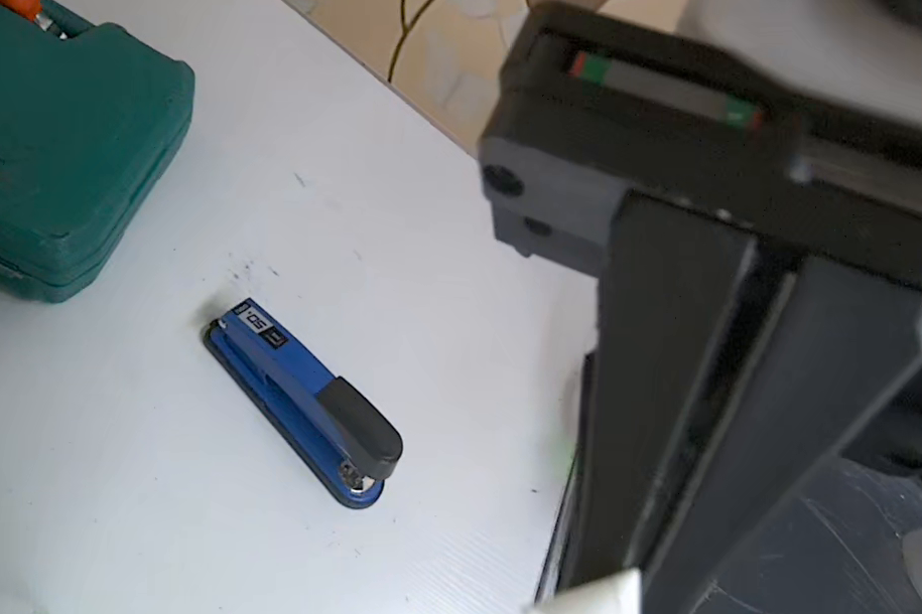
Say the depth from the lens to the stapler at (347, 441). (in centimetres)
about 43.5 centimetres
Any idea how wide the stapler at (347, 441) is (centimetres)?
about 5.2 centimetres
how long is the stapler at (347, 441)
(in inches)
about 5.7 inches
